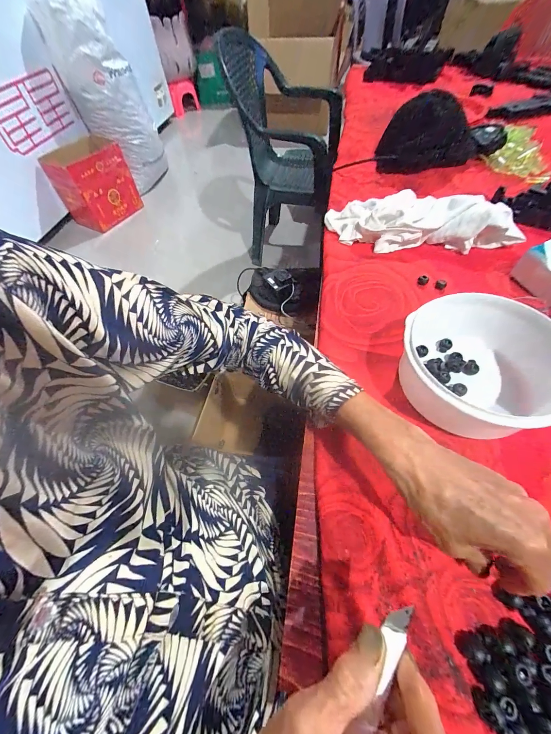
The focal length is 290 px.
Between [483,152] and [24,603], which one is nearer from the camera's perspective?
[24,603]

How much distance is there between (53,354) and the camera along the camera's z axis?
17.6 cm

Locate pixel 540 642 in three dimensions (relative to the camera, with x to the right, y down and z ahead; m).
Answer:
(0.201, 0.209, 0.219)

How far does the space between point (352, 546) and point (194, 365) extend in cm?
23.5

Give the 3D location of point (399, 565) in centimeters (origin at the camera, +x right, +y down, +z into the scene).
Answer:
(10.8, 17.4, 25.3)

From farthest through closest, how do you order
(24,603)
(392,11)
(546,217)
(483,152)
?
1. (392,11)
2. (483,152)
3. (546,217)
4. (24,603)

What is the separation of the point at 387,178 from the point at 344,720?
31.38 inches

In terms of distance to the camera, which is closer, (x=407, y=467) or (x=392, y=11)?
(x=407, y=467)

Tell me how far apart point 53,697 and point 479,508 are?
270 mm

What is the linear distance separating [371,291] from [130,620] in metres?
0.46

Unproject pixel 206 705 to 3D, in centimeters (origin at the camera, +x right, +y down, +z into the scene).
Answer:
(-4.9, 24.4, 20.7)

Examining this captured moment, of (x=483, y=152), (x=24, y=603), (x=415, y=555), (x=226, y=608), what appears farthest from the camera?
(x=483, y=152)

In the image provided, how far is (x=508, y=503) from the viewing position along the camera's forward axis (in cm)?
19.8

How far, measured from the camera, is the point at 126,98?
4.516 feet

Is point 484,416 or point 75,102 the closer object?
point 484,416

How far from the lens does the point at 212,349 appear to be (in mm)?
293

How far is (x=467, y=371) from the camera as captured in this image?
35.4cm

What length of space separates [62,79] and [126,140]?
0.955 ft

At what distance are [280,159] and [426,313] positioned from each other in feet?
3.55

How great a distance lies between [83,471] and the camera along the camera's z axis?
0.19 m

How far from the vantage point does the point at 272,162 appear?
1.14m

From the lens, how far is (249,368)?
12.72 inches

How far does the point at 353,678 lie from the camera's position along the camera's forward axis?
6.22 inches
